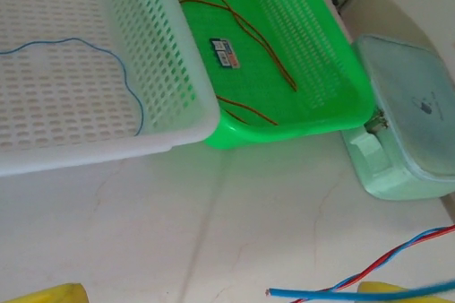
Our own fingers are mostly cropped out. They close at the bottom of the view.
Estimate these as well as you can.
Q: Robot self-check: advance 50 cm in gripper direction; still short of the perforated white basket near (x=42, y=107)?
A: No
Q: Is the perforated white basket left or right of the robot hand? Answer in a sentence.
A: The answer is left.
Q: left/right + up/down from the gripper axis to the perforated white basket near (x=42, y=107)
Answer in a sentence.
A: Go 18.5 cm to the left and 2.8 cm down.
